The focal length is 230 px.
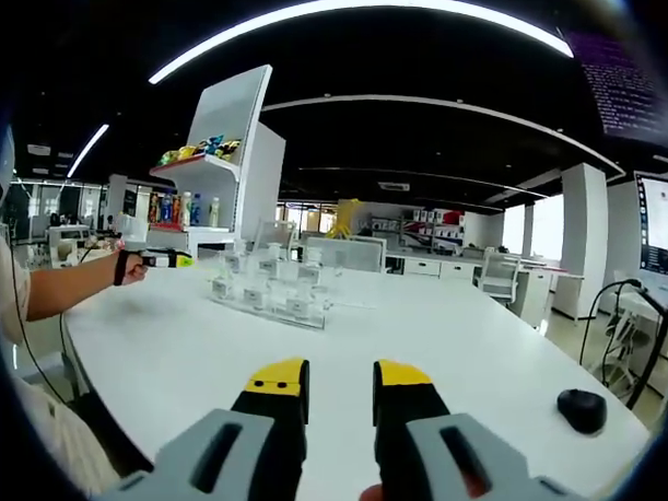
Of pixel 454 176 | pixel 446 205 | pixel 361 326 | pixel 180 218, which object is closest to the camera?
pixel 361 326

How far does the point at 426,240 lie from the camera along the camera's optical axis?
5.242 metres

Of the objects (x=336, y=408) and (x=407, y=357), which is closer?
(x=336, y=408)

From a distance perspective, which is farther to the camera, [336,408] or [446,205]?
[446,205]

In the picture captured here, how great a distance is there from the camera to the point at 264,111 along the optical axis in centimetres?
312.2

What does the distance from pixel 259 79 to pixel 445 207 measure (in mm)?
5193

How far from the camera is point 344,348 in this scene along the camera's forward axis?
1.244 feet

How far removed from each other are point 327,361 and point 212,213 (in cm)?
119.2

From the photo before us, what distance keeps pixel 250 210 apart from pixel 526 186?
5.993 meters

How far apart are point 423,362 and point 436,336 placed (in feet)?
0.419

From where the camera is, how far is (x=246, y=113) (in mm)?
1227

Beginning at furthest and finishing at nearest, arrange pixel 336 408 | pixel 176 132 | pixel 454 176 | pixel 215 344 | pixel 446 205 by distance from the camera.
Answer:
1. pixel 446 205
2. pixel 454 176
3. pixel 176 132
4. pixel 215 344
5. pixel 336 408

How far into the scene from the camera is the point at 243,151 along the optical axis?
1.239 metres

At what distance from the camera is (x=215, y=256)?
124.3 cm

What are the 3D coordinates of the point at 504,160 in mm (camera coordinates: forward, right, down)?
(3300, 3266, -1752)

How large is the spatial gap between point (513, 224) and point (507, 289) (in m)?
3.921

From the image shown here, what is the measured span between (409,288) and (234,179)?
44.20 inches

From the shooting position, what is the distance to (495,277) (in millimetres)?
2061

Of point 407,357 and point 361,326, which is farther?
point 361,326

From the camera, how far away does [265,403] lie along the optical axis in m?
0.070

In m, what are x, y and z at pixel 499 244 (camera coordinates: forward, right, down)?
(4.867, 4.257, -0.156)

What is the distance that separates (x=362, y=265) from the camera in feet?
4.356

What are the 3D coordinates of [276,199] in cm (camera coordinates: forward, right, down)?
(382.0, -99.9, -87.2)
